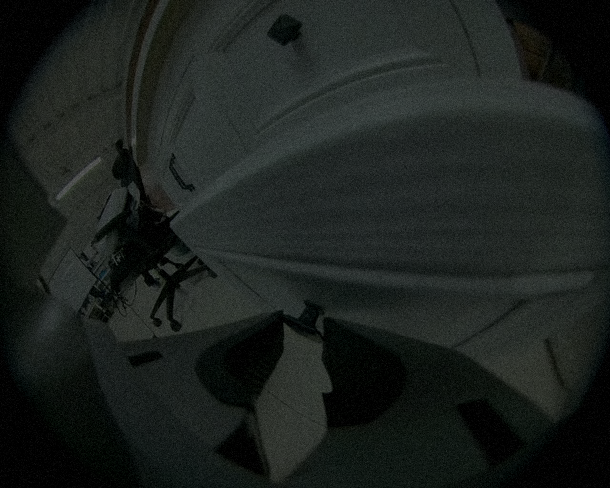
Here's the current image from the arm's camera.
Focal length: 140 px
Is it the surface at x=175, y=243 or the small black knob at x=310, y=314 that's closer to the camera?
the small black knob at x=310, y=314
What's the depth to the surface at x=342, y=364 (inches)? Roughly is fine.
roughly 3 in
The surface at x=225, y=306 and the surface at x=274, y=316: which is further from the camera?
the surface at x=225, y=306
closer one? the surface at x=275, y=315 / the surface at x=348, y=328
the surface at x=348, y=328
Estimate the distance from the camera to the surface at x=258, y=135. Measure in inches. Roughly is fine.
roughly 7 in
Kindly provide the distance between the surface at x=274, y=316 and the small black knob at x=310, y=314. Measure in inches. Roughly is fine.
roughly 1 in
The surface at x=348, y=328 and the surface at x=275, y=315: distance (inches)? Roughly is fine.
roughly 2 in
